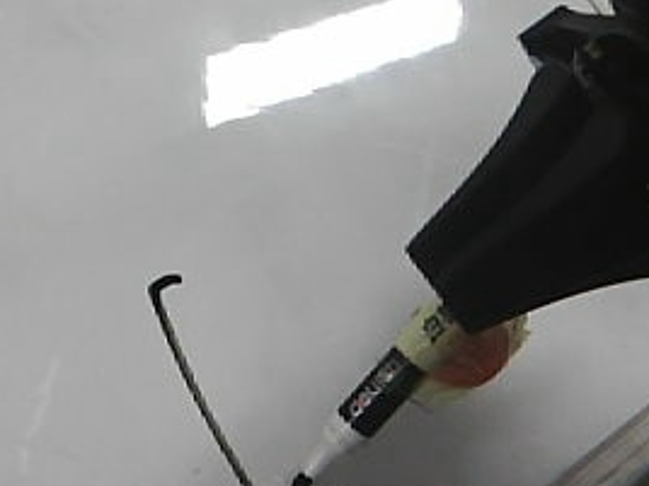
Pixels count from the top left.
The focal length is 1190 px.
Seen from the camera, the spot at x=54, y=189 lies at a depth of 37.2 centimetres.
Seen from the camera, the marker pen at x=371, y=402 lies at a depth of 38.8 centimetres.
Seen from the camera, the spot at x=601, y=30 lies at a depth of 36.3 centimetres.
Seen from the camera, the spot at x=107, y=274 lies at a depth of 36.7 centimetres.
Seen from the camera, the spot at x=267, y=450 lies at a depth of 36.4 centimetres.
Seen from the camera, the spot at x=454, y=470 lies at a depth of 40.5 centimetres.
